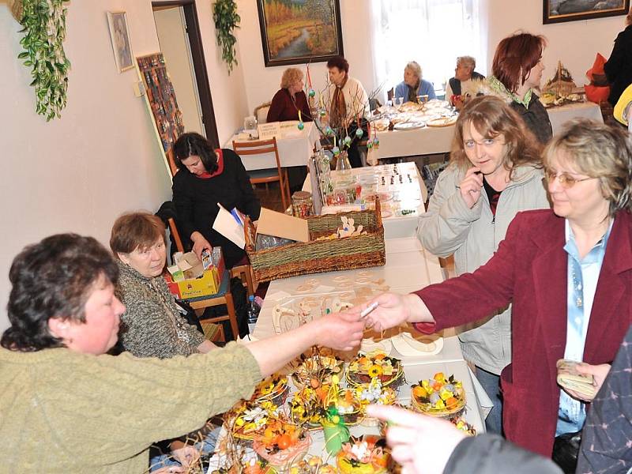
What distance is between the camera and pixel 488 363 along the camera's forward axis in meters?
2.30

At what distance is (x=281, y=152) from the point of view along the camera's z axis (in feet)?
20.3

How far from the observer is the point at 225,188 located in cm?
406

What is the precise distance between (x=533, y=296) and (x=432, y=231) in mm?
752

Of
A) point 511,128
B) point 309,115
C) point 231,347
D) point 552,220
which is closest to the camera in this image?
point 231,347

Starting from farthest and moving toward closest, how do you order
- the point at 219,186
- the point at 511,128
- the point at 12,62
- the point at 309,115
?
the point at 309,115, the point at 219,186, the point at 12,62, the point at 511,128

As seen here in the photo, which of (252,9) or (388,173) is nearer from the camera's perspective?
(388,173)

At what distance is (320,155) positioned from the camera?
165 inches

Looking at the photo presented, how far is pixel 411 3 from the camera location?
26.7ft

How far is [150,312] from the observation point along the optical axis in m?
2.22

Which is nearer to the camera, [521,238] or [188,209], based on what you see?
[521,238]

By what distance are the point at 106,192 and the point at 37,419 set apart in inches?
109

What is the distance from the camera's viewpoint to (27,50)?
3002 mm

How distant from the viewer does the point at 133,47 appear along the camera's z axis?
15.2ft

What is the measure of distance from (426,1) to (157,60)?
177 inches

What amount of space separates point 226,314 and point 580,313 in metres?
2.45

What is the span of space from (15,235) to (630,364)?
2.56m

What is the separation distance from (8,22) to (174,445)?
2179mm

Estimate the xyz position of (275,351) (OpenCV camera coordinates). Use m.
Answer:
(-0.10, 0.28, 1.46)

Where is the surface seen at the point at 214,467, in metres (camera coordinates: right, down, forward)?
(-0.30, 0.68, 1.76)

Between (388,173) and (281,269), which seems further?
(388,173)

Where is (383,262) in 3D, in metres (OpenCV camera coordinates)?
(0.34, 0.13, 3.01)

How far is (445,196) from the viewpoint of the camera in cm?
251
